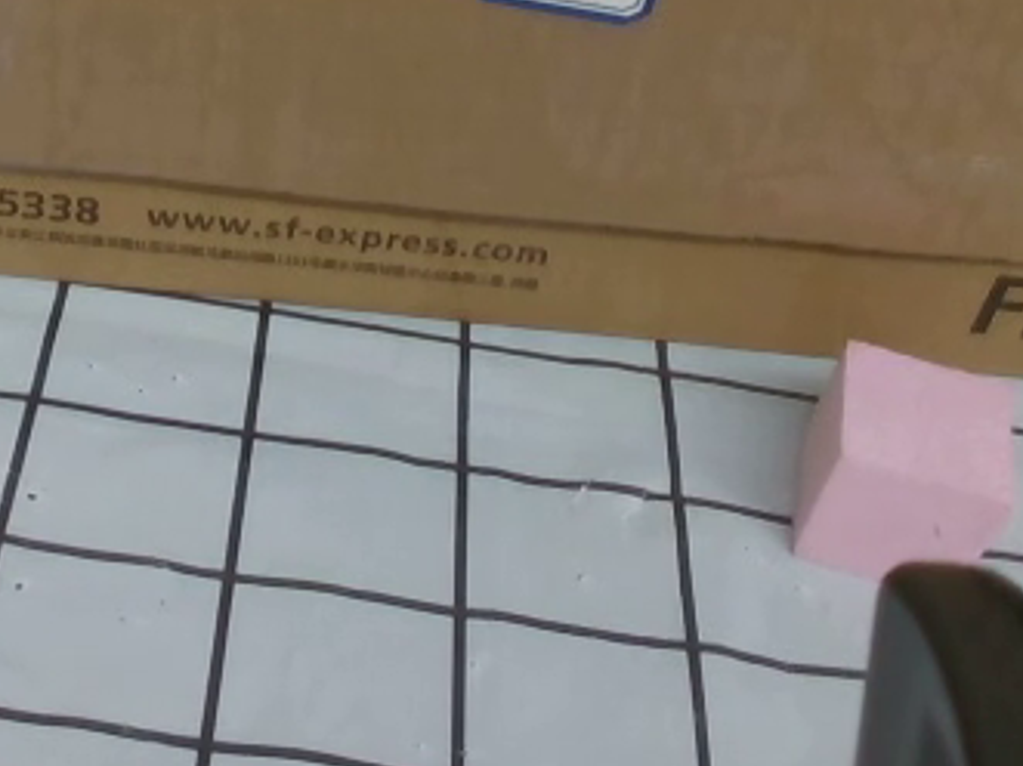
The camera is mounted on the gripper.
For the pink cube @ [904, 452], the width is 5cm.
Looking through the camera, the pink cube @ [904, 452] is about 41cm away.
